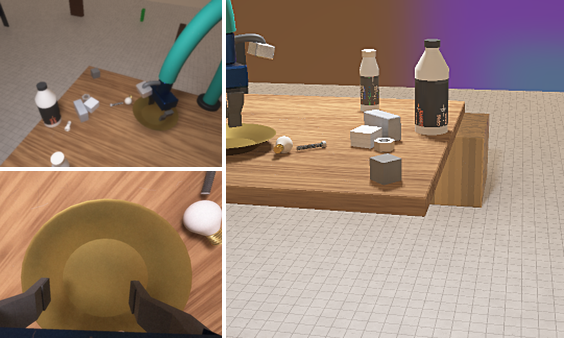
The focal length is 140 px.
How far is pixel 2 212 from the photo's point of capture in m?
0.14

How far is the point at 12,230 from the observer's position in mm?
145

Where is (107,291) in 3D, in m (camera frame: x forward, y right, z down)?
(0.169, -0.005, 0.044)

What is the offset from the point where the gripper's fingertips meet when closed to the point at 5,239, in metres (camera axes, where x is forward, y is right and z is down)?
(0.022, -0.097, -0.048)

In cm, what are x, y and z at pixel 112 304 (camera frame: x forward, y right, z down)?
(17.5, 0.1, 6.1)

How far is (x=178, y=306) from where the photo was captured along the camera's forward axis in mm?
161

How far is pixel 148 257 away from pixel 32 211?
132 millimetres

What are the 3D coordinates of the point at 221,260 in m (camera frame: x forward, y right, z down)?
(0.174, 0.125, 0.007)

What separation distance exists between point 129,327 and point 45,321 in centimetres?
9.9

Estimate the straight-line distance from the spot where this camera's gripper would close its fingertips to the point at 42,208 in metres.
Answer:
0.10

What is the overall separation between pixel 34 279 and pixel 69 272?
38mm

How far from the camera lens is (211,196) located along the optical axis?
15.4cm

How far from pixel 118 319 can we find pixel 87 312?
4.0 centimetres

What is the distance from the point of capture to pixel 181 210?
0.508 ft

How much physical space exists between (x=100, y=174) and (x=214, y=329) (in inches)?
9.32

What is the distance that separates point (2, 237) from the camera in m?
0.15

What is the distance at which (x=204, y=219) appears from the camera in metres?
0.13

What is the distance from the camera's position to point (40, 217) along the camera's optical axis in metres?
0.14

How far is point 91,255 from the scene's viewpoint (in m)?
0.16

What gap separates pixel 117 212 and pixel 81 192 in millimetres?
44
